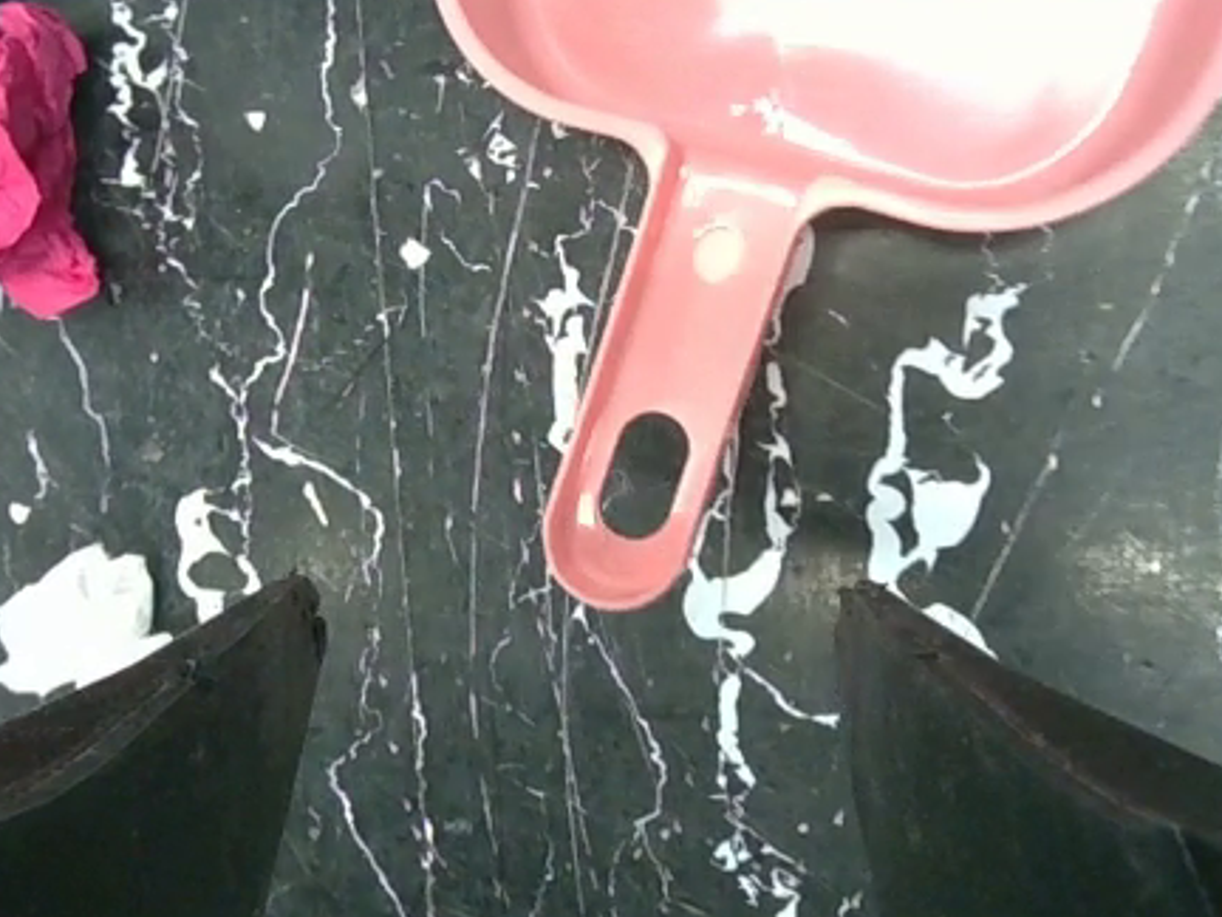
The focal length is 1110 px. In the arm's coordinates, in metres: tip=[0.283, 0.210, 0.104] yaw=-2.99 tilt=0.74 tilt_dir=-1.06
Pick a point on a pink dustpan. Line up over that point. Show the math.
Pink dustpan: at (929, 1)
Going straight down, the gripper lands at: (657, 534)
Offset right in the image ≈ 0.041 m
Offset up in the image ≈ 0.094 m
Image right, in the arm's axes = (cos(yaw), sin(yaw)) = (cos(-2.99), sin(-2.99)) = (-0.989, -0.151)
Image up, in the arm's axes = (-sin(yaw), cos(yaw)) = (0.151, -0.989)
Move = offset right × image right + offset up × image up = 0.041 × (-0.989, -0.151) + 0.094 × (0.151, -0.989) = (-0.026, -0.099) m
Target = tip + move = (0.283, 0.210) + (-0.026, -0.099) = (0.257, 0.111) m
Length of the move = √((-0.026)² + (-0.099)²) = 0.102 m
Lined up already (within 0.02 m)? 0.102 ≥ 0.02, so no
